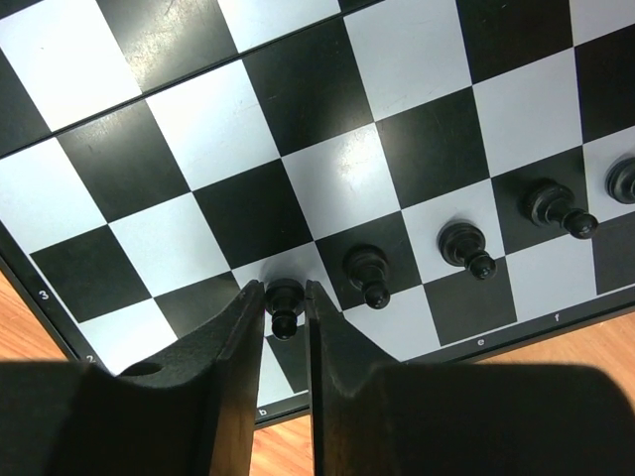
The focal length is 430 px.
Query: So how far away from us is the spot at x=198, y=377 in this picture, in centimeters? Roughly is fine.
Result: ~7 cm
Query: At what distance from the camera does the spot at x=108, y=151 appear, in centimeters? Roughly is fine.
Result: ~13 cm
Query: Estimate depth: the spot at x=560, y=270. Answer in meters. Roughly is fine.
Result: ~0.16 m
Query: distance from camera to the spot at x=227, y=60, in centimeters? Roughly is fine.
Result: ~12 cm
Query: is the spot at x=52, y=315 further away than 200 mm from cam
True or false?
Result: False
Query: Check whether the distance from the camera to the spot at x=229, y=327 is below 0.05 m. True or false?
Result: False
